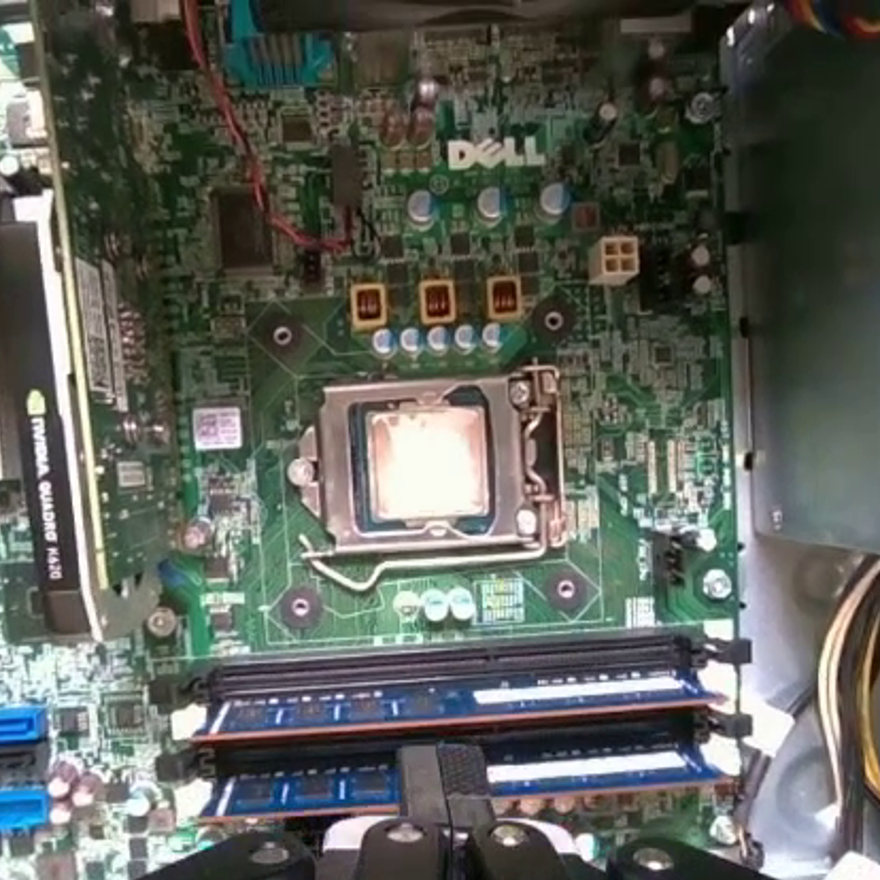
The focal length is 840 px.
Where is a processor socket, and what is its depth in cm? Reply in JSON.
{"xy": [413, 466], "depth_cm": 22.9}
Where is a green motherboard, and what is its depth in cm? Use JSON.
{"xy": [498, 196], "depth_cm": 22.2}
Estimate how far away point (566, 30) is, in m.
0.23
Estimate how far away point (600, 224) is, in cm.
23.0
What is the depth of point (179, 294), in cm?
23.0
